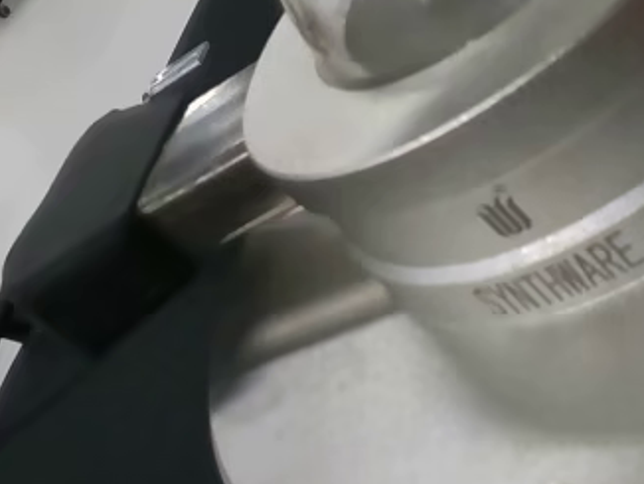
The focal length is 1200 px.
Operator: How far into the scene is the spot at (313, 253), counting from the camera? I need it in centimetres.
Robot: 17.7
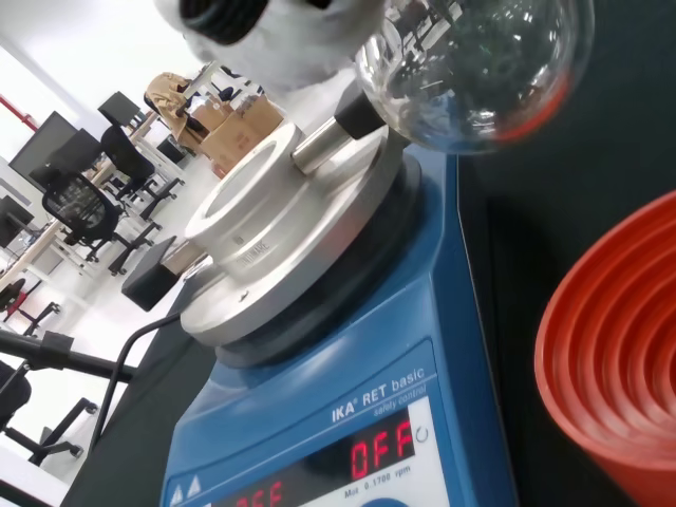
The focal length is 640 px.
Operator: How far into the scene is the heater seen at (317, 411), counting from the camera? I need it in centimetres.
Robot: 23.2
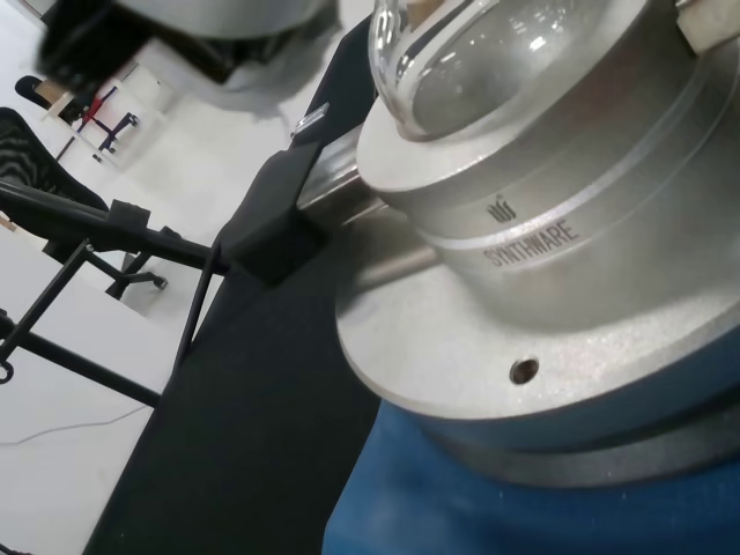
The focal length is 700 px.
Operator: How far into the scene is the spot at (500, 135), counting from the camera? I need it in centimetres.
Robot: 12.4
